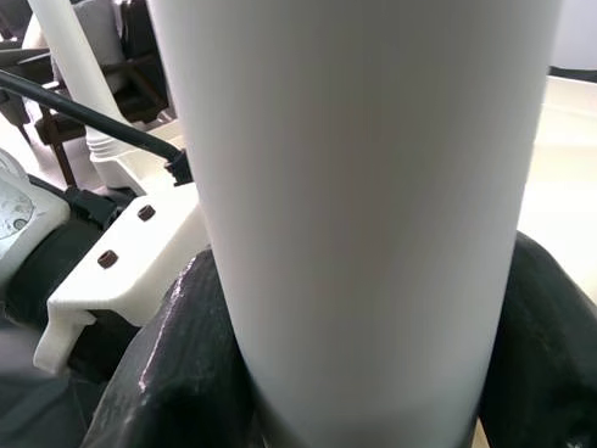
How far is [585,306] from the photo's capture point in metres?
0.061

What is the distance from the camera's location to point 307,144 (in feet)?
0.169

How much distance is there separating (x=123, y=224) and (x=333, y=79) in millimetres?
126

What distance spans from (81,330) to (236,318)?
116 millimetres

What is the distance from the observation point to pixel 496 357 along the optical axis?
0.208 feet

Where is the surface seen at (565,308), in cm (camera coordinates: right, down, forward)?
(3.3, 1.0, 6.0)

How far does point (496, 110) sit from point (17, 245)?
0.589 ft

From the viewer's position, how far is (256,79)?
49mm

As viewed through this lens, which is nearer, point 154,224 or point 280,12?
point 280,12

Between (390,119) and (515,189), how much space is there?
19 mm

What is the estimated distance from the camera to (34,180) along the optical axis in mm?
202

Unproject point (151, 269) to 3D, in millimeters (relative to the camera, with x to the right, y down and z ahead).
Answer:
(-40, 12, 137)

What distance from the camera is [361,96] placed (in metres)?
0.048

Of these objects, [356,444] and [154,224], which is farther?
[154,224]

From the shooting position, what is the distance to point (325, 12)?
44mm

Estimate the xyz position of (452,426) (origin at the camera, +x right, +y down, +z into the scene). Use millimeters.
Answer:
(20, 26, 63)

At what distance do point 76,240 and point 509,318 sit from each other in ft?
0.549

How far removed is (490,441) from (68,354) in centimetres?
14.1

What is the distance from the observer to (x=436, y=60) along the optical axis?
47mm

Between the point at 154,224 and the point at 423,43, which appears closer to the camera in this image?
the point at 423,43

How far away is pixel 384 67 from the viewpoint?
47 millimetres
